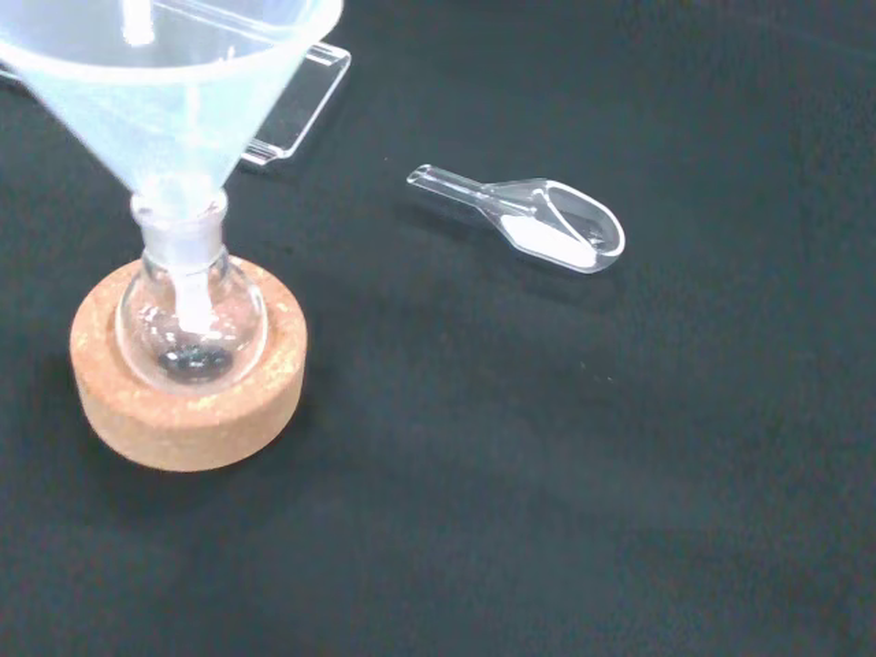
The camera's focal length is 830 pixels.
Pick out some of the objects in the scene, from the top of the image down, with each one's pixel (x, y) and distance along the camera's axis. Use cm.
1. clear plastic tray: [325, 67], 45.0 cm
2. glass weighing scoop: [549, 221], 39.0 cm
3. round glass flask: [189, 320], 27.6 cm

